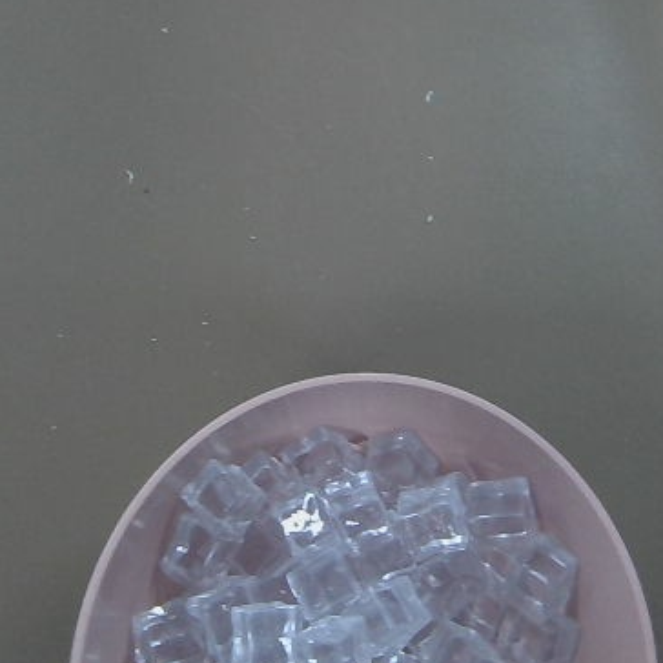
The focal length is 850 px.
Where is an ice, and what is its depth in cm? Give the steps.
Position in the image: (263, 625)
Edge pixels: (234, 641), (293, 643)
Size in pixels = √((293 - 234)² + (643 - 641)²) = 59 px
Real size ≈ 2.1 cm
Distance from the camera = focal length × real size / size in pixels = 850 × 2.1 / 59 = 30.3 cm
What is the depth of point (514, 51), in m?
0.48
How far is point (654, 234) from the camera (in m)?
0.45
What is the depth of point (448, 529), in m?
0.33
